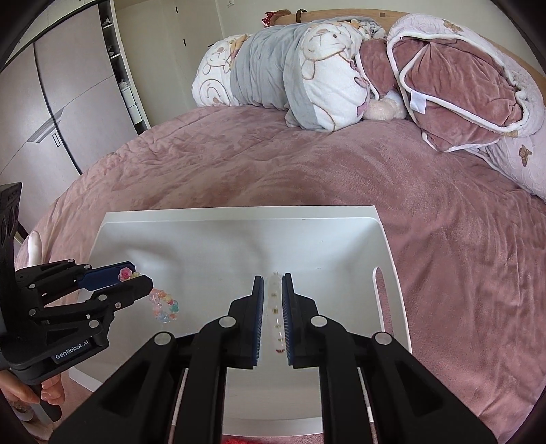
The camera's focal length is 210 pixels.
Question: Which is farther away in this picture, point (209, 61) or point (333, 114)?
Answer: Of point (209, 61) and point (333, 114), the more distant from the viewpoint is point (209, 61).

Question: Tell me the distance from the viewpoint to point (119, 295). In cm, please.
Answer: The estimated depth of point (119, 295) from the camera is 11.8 centimeters.

Question: What's the depth to point (258, 196)? In cm, please.
Answer: Point (258, 196) is at a depth of 33.6 centimeters.

Question: So how far away from us is point (427, 158) in this picture? In cm, please.
Answer: The z-distance from the camera to point (427, 158) is 40.0 centimeters.

Question: Of point (268, 49) and point (234, 351), which has the smaller depth?
Answer: Looking at point (268, 49) and point (234, 351), what sits nearer the lens is point (234, 351).

